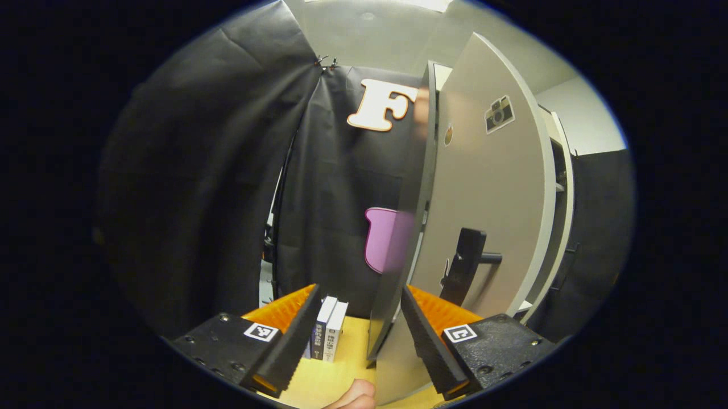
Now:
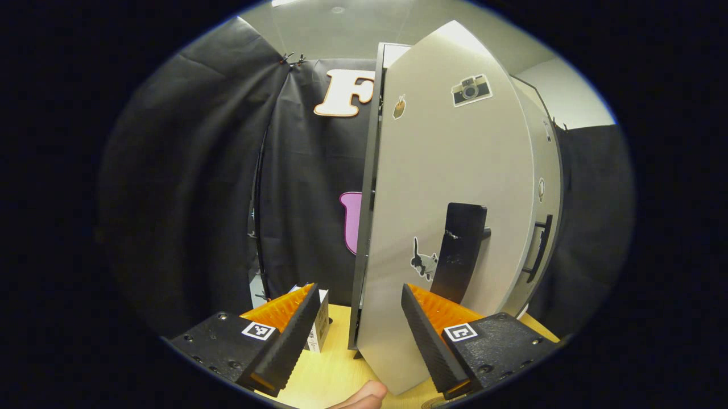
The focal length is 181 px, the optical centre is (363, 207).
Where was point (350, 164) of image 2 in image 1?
[378, 180]
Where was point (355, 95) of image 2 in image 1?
[389, 110]
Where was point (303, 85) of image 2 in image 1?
[335, 91]
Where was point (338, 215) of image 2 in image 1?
[361, 229]
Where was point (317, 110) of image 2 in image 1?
[350, 120]
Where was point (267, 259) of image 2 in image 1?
[281, 268]
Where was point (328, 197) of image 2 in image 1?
[352, 210]
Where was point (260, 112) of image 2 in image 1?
[290, 114]
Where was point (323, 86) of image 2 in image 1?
[357, 96]
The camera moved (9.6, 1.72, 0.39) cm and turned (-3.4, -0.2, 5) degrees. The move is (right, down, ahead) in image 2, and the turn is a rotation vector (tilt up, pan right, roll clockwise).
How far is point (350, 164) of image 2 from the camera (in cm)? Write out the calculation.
Match in image 1: (378, 180)
Lens distortion: too large to triangulate
Depth by eye ~ 65.3 cm
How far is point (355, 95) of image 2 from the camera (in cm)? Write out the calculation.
Match in image 1: (389, 110)
Lens distortion: too large to triangulate
Depth by eye ~ 59.5 cm
